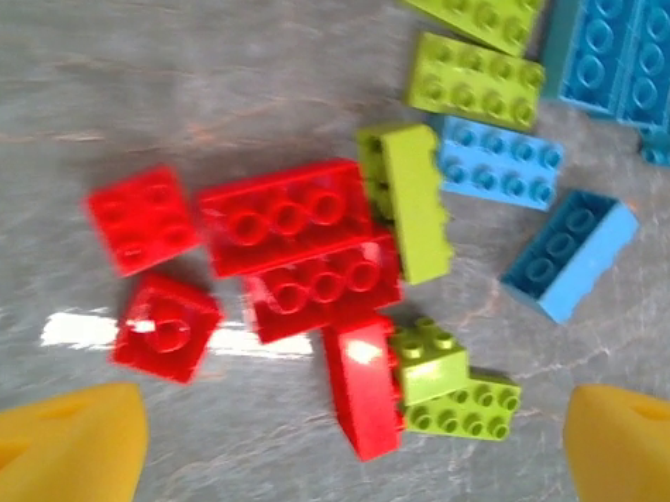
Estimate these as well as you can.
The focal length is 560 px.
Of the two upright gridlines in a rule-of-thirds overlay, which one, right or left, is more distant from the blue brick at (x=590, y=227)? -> Left
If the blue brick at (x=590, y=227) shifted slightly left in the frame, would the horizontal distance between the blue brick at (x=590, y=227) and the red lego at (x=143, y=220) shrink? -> Yes
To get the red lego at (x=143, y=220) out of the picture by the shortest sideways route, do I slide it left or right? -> Left
